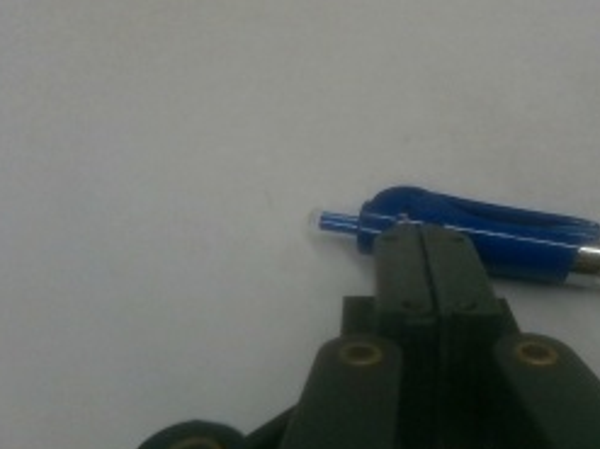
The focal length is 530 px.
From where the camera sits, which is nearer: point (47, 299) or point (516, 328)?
point (516, 328)

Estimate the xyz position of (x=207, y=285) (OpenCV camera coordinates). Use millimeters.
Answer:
(-21, 14, 125)

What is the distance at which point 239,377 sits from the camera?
0.116 metres

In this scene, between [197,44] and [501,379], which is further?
[197,44]

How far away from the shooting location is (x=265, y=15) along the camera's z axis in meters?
0.151

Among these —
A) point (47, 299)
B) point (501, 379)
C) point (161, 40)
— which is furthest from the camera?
point (161, 40)

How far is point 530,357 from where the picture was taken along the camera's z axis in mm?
67

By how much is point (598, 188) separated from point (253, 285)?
8.2 centimetres

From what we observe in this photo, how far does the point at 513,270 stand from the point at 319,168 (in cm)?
5.3

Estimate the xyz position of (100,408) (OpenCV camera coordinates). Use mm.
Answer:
(-42, 40, 120)

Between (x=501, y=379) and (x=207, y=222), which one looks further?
(x=207, y=222)

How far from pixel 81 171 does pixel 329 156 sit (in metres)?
0.065

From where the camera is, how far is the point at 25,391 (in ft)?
0.411

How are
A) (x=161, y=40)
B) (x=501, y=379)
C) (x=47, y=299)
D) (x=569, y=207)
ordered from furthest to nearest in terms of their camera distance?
(x=161, y=40), (x=47, y=299), (x=569, y=207), (x=501, y=379)

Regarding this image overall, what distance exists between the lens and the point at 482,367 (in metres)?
0.071

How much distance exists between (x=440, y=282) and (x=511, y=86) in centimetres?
7.3

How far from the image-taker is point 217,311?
12.2cm

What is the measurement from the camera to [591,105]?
4.72 inches

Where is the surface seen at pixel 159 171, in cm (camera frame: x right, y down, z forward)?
(-3.5, -1.3, 13.9)

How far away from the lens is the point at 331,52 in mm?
142

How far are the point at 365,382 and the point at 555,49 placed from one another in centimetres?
10.7

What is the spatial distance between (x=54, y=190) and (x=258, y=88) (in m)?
0.058

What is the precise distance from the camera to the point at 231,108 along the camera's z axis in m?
0.142
